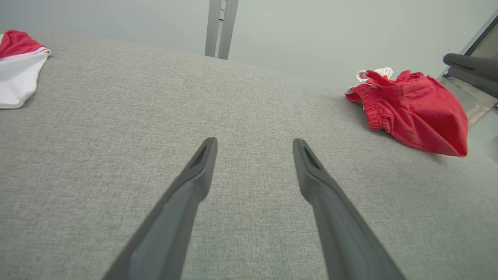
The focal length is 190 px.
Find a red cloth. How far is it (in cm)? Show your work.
Position in the image: (412, 107)
Endpoints: (399, 140), (428, 75)
Size in pixels = √((428 - 399)² + (140 - 75)²) = 71 px
Actual size ≈ 10.8 cm
Depth = focal length × actual size / size in pixels = 190 × 10.8 / 71 = 28.9 cm
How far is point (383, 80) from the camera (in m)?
0.286
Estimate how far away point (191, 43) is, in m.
0.619
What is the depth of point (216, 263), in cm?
13.0
